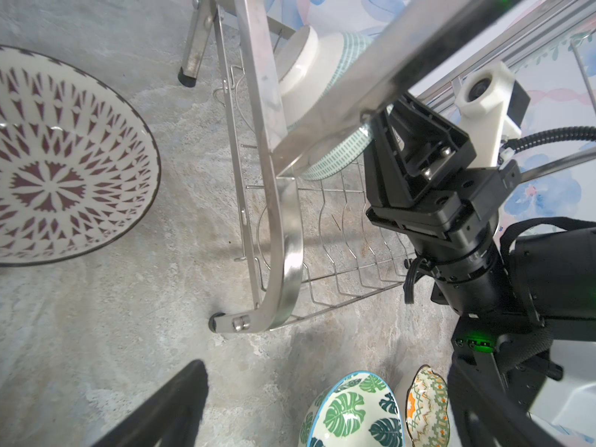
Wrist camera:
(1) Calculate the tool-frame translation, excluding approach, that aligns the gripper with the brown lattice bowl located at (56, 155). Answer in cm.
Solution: 18.5 centimeters to the left and 5.4 centimeters up
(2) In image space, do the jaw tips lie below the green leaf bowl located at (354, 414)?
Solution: no
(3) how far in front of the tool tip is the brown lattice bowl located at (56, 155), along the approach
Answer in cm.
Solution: 11.5 centimeters
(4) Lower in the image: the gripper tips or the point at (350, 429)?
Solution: the point at (350, 429)
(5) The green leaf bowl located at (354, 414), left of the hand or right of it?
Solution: right
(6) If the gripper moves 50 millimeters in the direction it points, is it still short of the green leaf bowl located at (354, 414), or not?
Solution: yes
